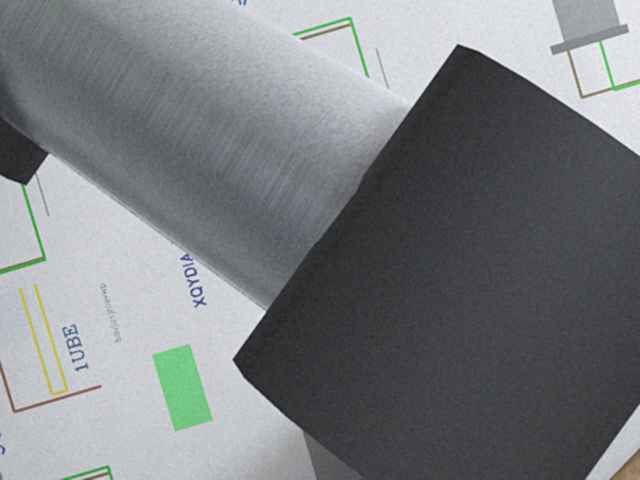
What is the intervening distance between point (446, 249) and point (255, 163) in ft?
0.289

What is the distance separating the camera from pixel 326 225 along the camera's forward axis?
23.14 inches

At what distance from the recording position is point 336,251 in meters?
0.567

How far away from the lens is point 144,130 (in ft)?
2.134

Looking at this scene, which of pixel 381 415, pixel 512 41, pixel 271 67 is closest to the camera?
pixel 381 415

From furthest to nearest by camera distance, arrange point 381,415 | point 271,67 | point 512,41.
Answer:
point 512,41 → point 271,67 → point 381,415

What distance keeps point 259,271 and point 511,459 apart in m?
0.104

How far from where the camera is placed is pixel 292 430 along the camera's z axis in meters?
0.996

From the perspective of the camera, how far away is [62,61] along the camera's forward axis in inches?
27.00

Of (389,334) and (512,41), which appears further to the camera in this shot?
(512,41)

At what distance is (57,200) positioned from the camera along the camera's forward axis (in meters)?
0.991

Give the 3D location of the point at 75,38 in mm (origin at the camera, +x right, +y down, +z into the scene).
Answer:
(-79, -65, 685)

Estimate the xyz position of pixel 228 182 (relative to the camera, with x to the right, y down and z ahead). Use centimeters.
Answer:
(-2.7, -1.7, 61.9)

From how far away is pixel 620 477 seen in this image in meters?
0.977

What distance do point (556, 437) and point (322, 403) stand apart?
6.2cm

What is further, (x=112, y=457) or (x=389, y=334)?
(x=112, y=457)

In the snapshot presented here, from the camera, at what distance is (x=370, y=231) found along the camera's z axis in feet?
1.844

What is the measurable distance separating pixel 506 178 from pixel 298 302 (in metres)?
0.067

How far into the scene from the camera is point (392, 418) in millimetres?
543

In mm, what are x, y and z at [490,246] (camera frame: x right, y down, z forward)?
(44, 2, 542)

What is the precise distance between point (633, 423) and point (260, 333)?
44.9 centimetres

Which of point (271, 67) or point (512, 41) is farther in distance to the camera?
point (512, 41)
